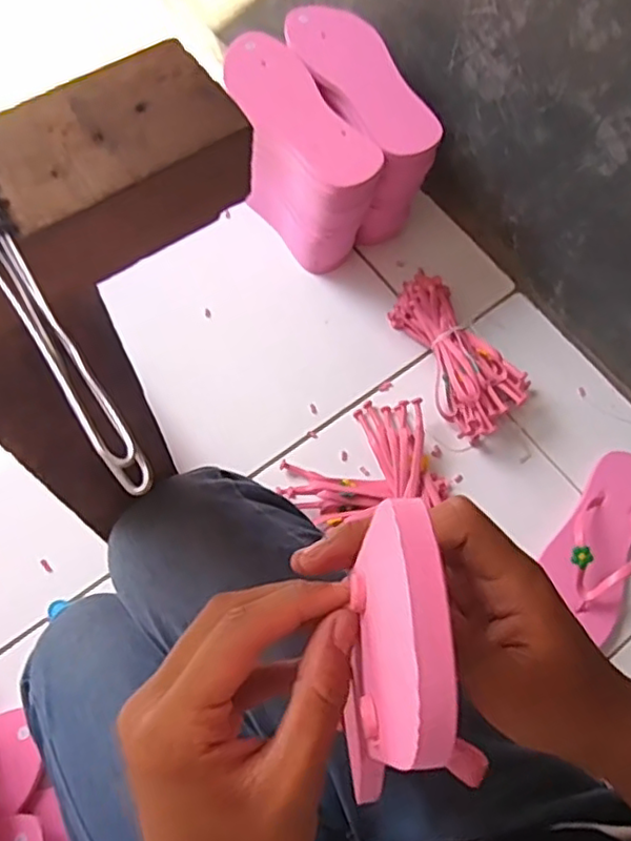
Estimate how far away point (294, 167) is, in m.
0.78
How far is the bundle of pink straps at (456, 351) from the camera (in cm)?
81.6
